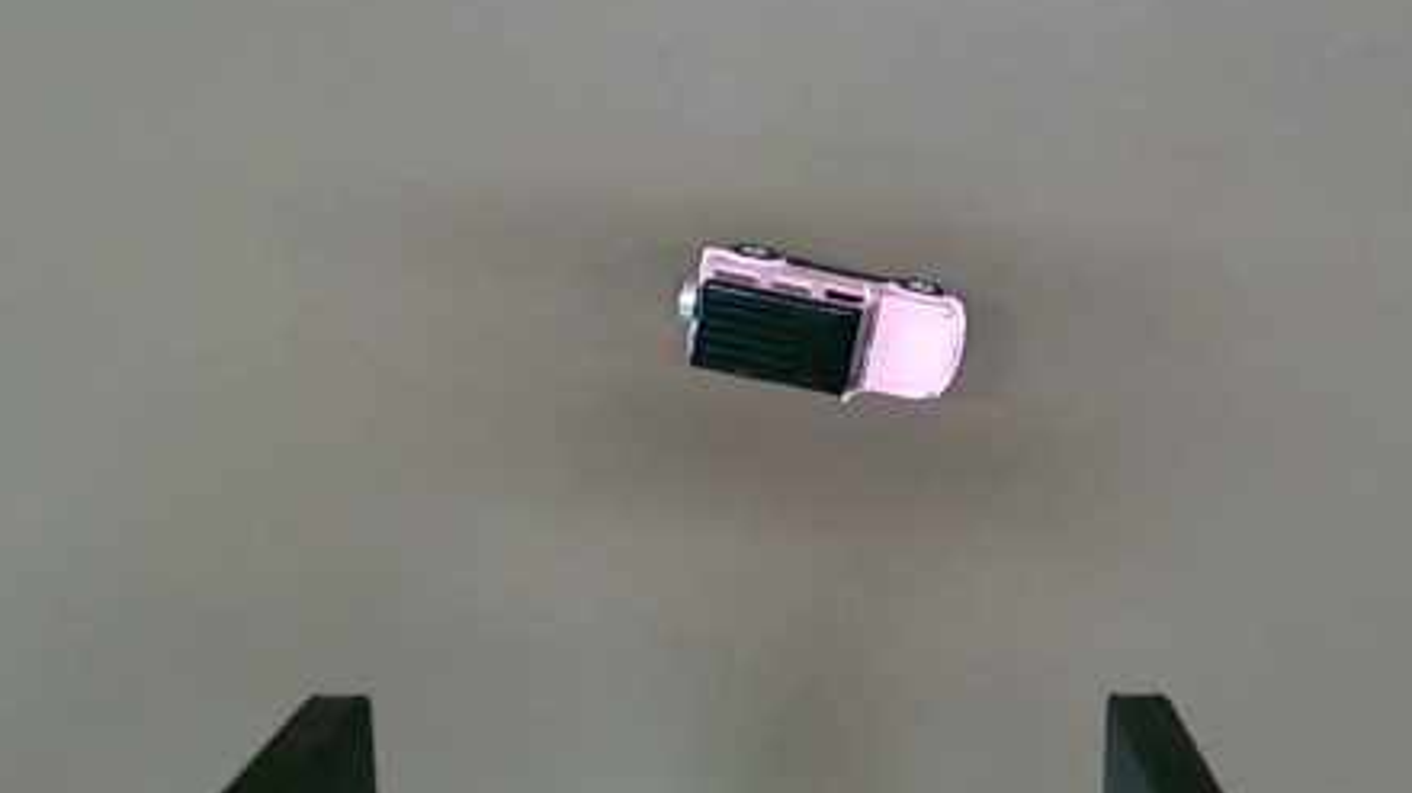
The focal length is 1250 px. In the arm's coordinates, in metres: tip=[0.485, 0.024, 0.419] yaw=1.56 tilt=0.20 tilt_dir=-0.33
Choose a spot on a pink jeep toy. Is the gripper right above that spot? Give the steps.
Pink jeep toy: at (787, 319)
Spot straight below the gripper: (856, 132)
Offset right in the image ≈ -0.028 m
Offset up in the image ≈ -0.072 m
Image right, in the arm's axes = (cos(yaw), sin(yaw)) = (cos(1.56), sin(1.56)) = (0.011, 1.000)
Image up, in the arm's axes = (-sin(yaw), cos(yaw)) = (-1.000, 0.011)
Move = offset right × image right + offset up × image up = -0.028 × (0.011, 1.000) + (-0.072) × (-1.000, 0.011) = (0.072, -0.029) m
Goal = tip + move = (0.485, 0.024) + (0.072, -0.029) = (0.557, -0.005) m
Length of the move = √(0.072² + (-0.029)²) = 0.078 m
Lined up (within 0.02 m)? 0.078 ≥ 0.02, so no
